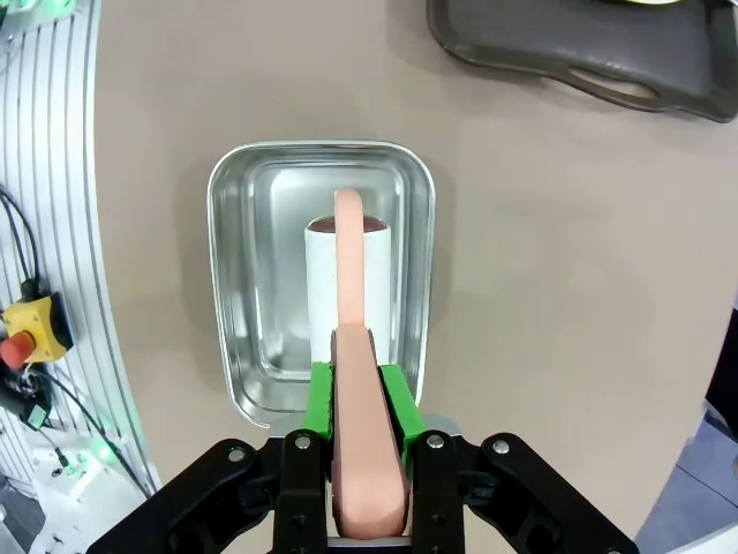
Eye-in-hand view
Comparing the pan at (242, 289) and the roller at (347, 277), the smaller distance from the camera belongs to the roller.
The distance from the surface at (239, 495) to the pan at (242, 289) is 8.1 in.
The photo places the surface at (558, 127) at a depth of 10.5 in.
In the depth comparison of the surface at (239, 495) and the surface at (589, 256), the closer one is the surface at (239, 495).
Looking at the surface at (665, 262) and the surface at (305, 103), the camera sits closer to the surface at (305, 103).
Between the surface at (132, 124) and the surface at (137, 339), the one that lies farther from the camera is the surface at (137, 339).
The vector from the roller at (347, 277) to the surface at (305, 103) has a length of 6.1 in.
